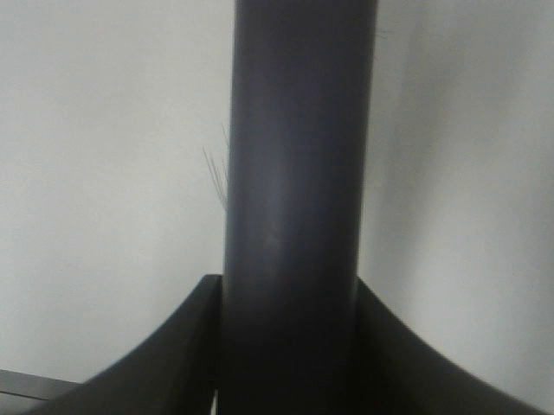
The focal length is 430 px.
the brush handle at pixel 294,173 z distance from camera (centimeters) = 9
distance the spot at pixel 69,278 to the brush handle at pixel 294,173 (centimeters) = 27
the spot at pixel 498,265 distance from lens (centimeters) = 29
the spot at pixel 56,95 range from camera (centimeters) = 27
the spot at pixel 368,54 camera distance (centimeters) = 9
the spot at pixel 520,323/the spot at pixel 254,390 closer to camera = spot at pixel 254,390
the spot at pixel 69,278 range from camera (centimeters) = 30
